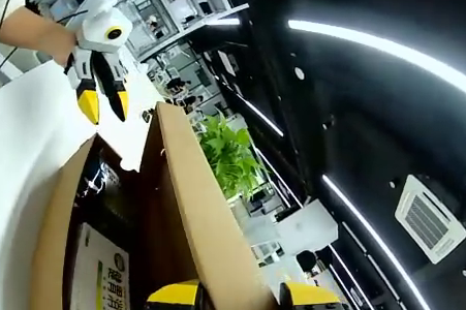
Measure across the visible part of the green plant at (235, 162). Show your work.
Real span ~ 34.4 cm
Edges: (214, 117), (250, 194)
Span in pixels = sqrt((250 - 214)**2 + (194 - 117)**2) = 85 px
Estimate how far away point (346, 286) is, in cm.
475.5
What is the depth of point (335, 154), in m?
3.532
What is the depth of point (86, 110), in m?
0.224
